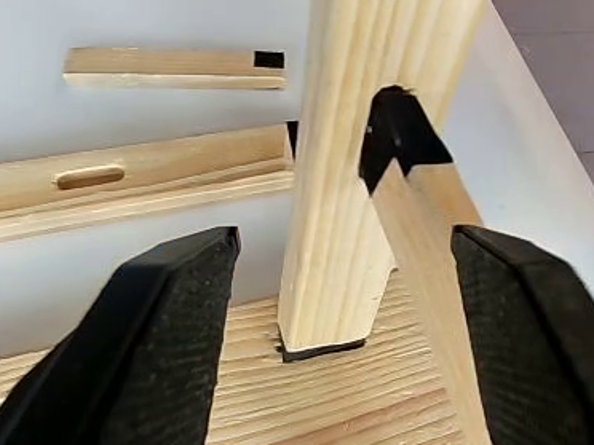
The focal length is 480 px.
spatial distance the spot at <401, 182> to the spot at <470, 209> (centimeters) = 1.7
the spot at <382, 131> distance from viewpoint (centimeters) = 11.7
distance from camera to the spot at <470, 209> (centimeters) = 10.3
the spot at <178, 297> camera range (centimeters) = 7.2
farther from camera (the spot at <171, 37> vs the spot at <401, 182>) = spot at <171, 37>
